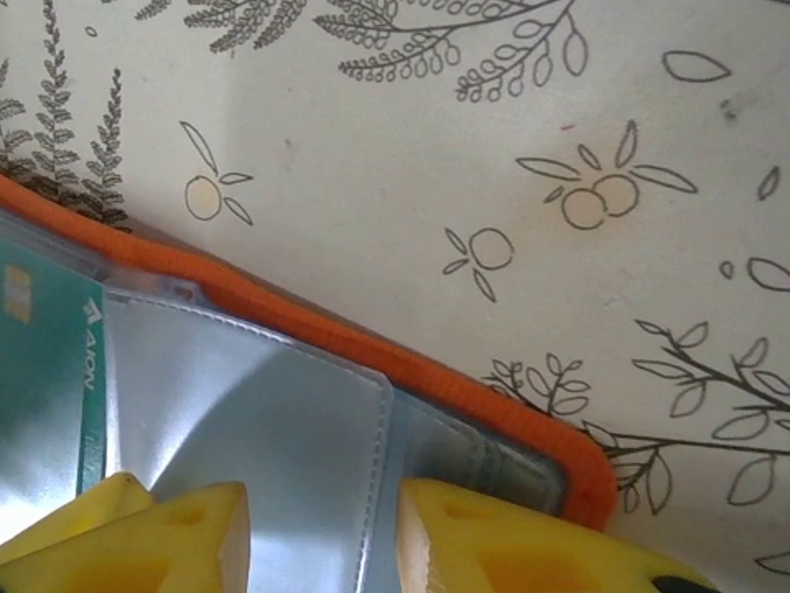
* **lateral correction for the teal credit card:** left
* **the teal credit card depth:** 0.134 metres
